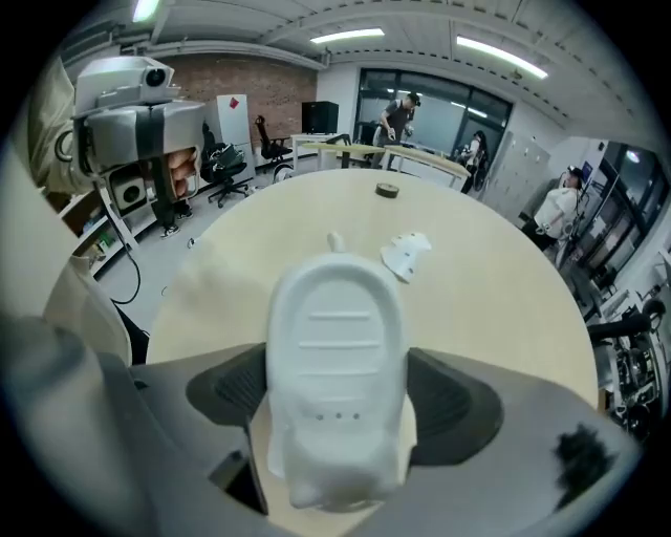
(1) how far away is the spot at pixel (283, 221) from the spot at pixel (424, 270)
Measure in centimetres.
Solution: 23.4 cm.
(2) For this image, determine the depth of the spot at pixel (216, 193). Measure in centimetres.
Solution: 186.8 cm.
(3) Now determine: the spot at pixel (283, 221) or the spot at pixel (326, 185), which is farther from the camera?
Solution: The spot at pixel (326, 185).
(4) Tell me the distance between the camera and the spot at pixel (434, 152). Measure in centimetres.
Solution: 284.3 cm.
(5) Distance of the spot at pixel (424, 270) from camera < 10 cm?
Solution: No.
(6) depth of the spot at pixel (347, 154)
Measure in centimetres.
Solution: 131.8 cm.
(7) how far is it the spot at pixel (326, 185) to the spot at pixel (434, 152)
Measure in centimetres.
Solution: 415.7 cm.
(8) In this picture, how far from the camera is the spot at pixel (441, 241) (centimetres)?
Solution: 25.9 cm.
